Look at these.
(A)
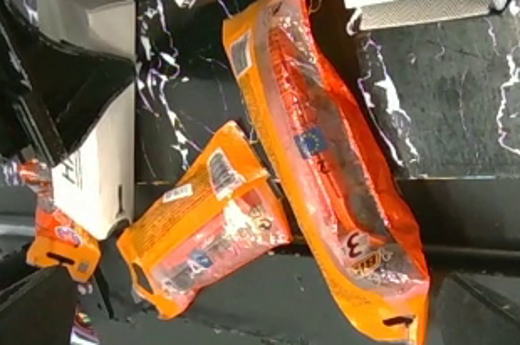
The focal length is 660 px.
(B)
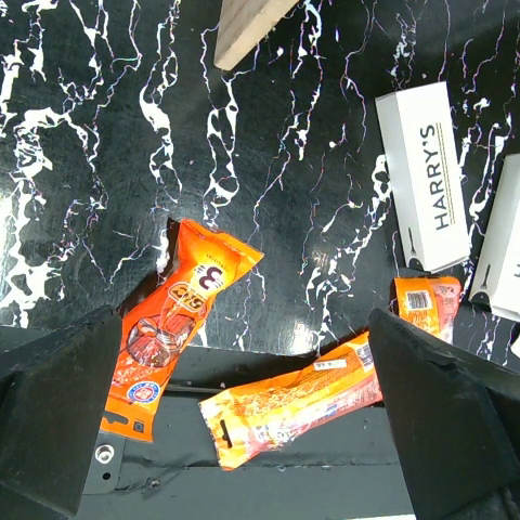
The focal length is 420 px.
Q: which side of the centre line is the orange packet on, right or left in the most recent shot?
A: Left
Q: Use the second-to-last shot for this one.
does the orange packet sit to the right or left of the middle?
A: Right
